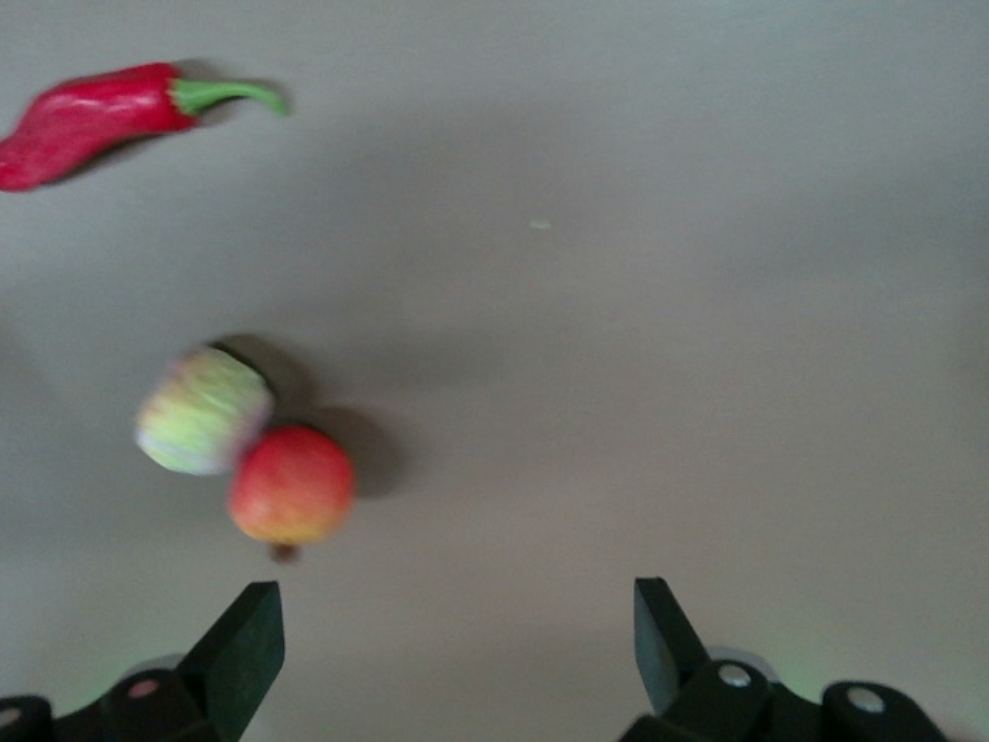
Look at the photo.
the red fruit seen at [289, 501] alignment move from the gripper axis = left: 11.3 centimeters; down: 4.0 centimeters
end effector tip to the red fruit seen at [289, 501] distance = 22.9 centimeters
